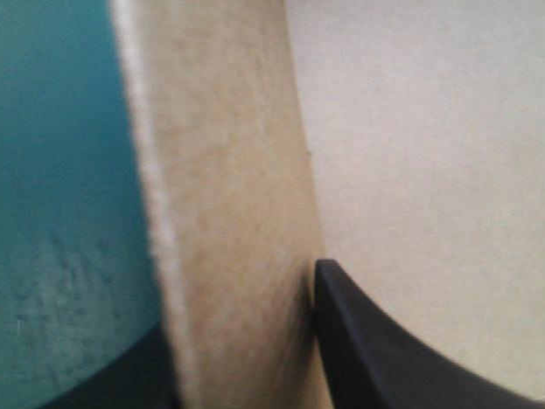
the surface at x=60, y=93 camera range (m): 0.162
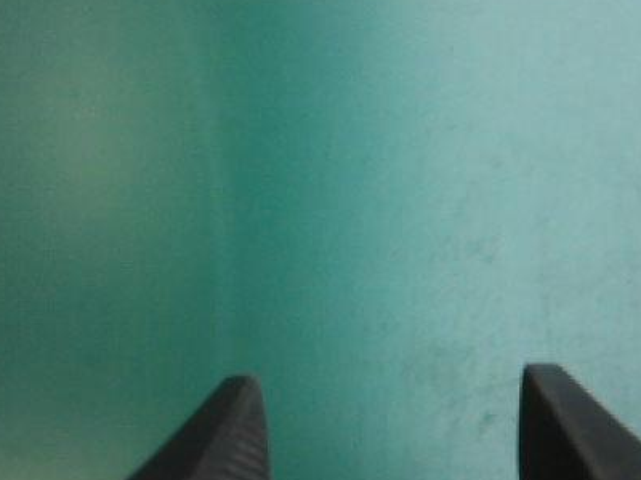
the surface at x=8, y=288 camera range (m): 0.404
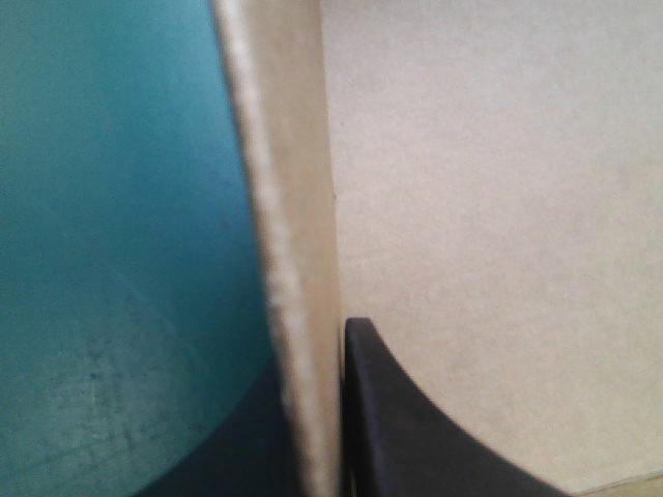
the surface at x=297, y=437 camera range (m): 0.073
